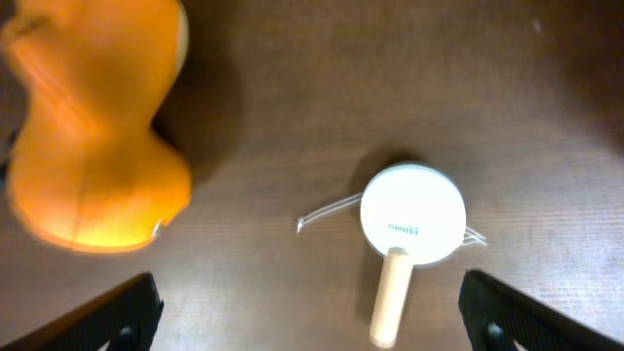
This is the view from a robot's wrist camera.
**Question:** Distance and direction, both horizontal and vertical, from the gripper's aim to the orange toy (cm)?
**Answer:** 7.5 to the left and 6.4 up

**Question:** Along the approach direction, how far must the gripper still advance to reach the orange toy (cm)?
**Answer:** 4.7

